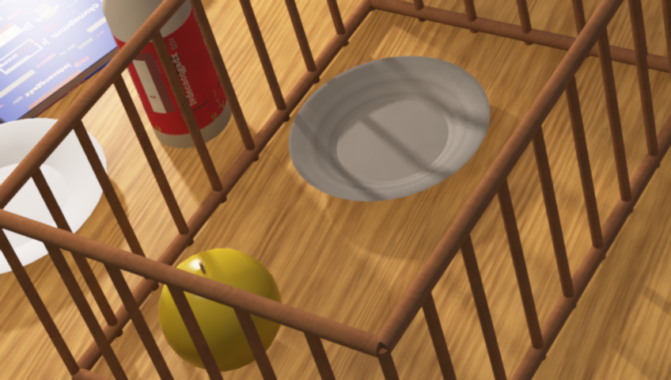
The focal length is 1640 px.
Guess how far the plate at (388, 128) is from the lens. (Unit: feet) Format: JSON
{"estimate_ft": 4.1}
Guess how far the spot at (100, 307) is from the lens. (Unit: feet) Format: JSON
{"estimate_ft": 3.8}
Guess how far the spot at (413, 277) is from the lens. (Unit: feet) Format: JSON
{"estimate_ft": 3.8}
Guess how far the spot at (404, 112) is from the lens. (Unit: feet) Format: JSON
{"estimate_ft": 4.1}
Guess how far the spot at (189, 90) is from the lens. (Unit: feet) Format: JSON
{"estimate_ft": 4.1}
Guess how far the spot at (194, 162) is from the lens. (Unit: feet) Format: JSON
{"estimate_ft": 4.2}
